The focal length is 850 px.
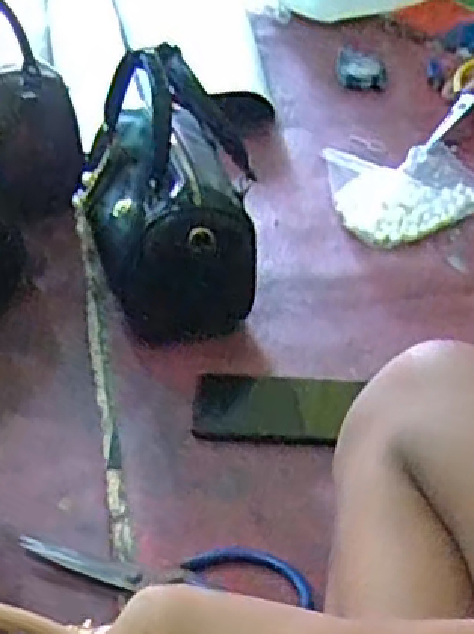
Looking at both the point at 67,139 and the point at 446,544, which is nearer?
the point at 446,544

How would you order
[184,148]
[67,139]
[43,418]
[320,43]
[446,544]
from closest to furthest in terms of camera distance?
[446,544] → [43,418] → [184,148] → [67,139] → [320,43]

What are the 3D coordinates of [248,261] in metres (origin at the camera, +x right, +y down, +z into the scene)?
(0.012, -0.049, 0.818)

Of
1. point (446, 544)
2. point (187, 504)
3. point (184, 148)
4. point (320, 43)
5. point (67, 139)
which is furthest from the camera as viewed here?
point (320, 43)

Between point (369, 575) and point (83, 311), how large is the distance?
0.51 m

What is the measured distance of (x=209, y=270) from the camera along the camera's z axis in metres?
0.81

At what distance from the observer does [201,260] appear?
2.659 feet

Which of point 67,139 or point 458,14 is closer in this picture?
point 67,139

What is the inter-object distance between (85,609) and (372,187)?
619mm

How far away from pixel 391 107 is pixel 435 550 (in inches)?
38.72

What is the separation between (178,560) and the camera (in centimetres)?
64.8

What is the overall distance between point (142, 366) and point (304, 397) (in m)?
0.16

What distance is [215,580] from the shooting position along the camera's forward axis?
615 millimetres

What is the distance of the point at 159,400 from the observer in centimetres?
78.8

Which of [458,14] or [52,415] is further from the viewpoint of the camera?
[458,14]

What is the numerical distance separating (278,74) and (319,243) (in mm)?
485

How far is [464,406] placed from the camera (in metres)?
0.52

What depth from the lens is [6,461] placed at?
2.380 feet

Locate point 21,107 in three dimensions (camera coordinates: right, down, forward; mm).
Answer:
(-231, -220, 989)

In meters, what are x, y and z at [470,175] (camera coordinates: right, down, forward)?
(0.299, -0.176, 1.113)

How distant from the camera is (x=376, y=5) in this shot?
1.64 meters

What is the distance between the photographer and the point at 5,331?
852 millimetres

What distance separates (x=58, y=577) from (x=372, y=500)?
26.1 centimetres
